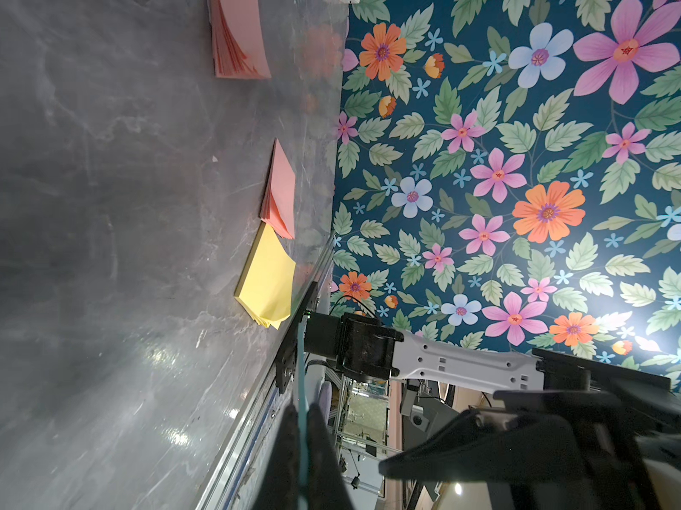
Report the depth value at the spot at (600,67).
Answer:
21.6 inches
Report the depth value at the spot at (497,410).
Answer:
6.2 inches
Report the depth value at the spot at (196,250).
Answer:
6.6 inches
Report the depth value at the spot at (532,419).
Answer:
5.1 inches
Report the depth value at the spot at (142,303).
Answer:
5.1 inches
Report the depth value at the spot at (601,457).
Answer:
4.8 inches
